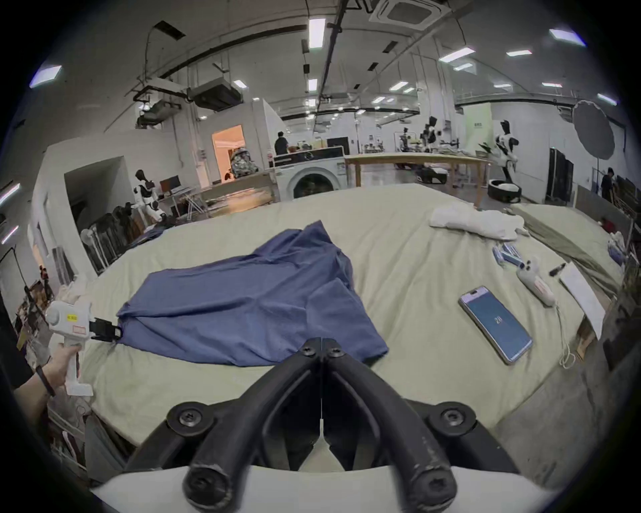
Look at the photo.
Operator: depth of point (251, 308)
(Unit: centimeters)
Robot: Maybe 34.5 cm.
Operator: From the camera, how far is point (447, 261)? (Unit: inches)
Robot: Roughly 14.3 in from the viewpoint.
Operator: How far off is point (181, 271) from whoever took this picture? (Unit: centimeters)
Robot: 49.9 cm or so.
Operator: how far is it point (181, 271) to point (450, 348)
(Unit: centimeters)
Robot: Roughly 69.5 cm.
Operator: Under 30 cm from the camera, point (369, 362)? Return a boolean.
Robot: true
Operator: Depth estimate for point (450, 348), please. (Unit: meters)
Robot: It's roughly 0.206 m from the lens.
